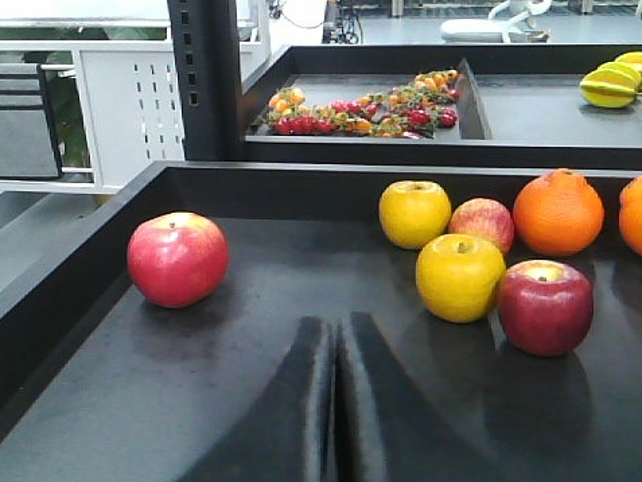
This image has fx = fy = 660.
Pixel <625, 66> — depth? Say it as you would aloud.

Fifty-one inches

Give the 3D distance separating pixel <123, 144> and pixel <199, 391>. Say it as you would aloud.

Fifty inches

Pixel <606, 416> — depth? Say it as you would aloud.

Twenty inches

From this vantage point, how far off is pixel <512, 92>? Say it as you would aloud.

Fifty-five inches

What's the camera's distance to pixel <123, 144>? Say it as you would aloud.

Sixty-seven inches

